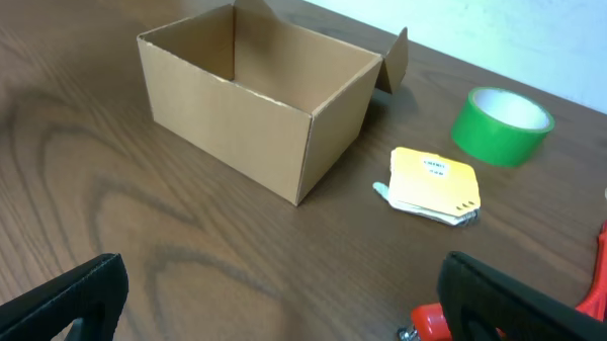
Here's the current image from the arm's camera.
The Euclidean distance from the gripper fingertips to the box at (x=259, y=84) is 0.362 metres.
Measured sideways from the fingers, the position of the tape roll at (x=504, y=123) is 0.229 metres to the right.
For alignment with the yellow notepad at (x=432, y=190), the direction of travel is right.
The distance from the camera to the tape roll at (x=504, y=123) is 0.336 metres.
The approach-axis offset between the TCP and the yellow notepad at (x=432, y=190) is 0.190 metres.
